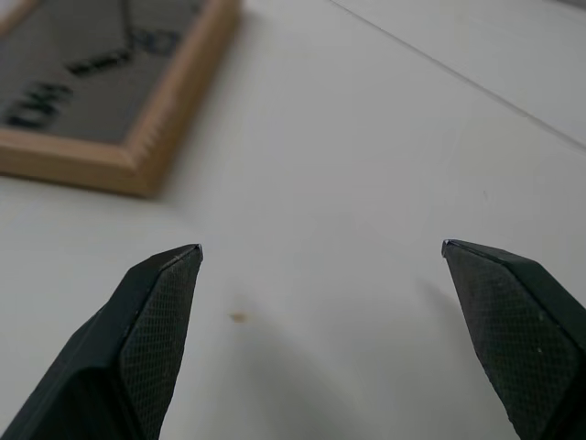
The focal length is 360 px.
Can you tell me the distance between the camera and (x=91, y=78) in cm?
18.0

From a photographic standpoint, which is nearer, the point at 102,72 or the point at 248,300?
the point at 248,300

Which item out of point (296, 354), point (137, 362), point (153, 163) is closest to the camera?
point (137, 362)

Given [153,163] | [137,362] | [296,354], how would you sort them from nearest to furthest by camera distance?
1. [137,362]
2. [296,354]
3. [153,163]

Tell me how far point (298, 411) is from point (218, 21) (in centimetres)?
20.9

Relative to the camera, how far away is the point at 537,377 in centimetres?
6.4

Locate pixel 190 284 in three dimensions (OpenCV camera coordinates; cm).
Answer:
(-2.5, 1.7, 9.3)

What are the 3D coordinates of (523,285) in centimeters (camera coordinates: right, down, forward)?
(4.6, 1.3, 6.9)

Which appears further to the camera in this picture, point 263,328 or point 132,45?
point 132,45

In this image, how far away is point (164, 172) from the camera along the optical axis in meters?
0.166

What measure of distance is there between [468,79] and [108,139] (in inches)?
7.84

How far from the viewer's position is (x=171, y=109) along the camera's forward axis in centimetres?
16.8

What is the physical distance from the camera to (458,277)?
95 mm

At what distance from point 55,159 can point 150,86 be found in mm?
55

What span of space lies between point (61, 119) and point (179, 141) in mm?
52

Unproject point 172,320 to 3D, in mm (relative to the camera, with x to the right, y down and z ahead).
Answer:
(-25, 22, 78)

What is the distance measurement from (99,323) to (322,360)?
0.233ft

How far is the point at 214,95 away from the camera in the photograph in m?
0.199

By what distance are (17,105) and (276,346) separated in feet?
0.539

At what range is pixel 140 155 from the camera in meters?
0.148

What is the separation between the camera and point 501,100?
0.201 metres

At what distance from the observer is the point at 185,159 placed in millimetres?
171

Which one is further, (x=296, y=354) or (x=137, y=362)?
(x=296, y=354)
